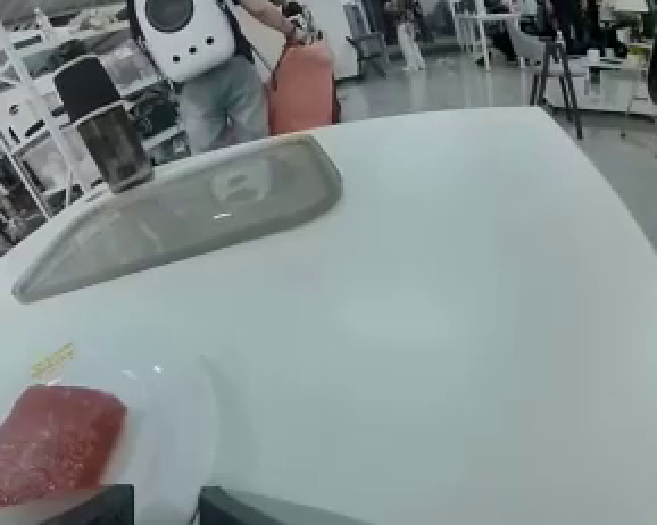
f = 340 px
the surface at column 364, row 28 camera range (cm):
537.4
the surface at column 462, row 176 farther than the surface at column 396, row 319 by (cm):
12.3
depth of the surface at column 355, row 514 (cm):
10.1
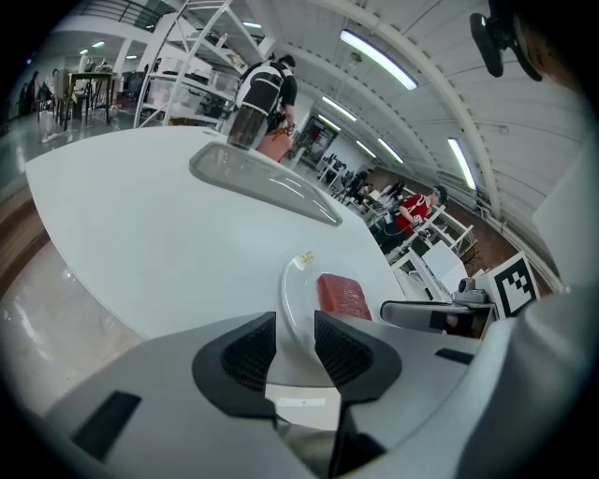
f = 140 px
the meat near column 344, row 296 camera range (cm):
13.9
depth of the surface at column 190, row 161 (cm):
18.0
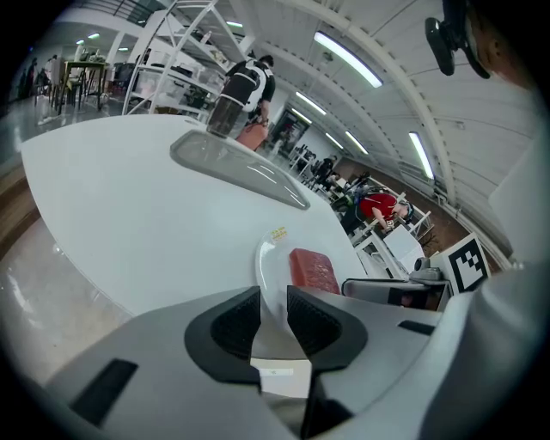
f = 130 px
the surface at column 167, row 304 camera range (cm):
6.6
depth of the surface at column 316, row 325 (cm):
6.3
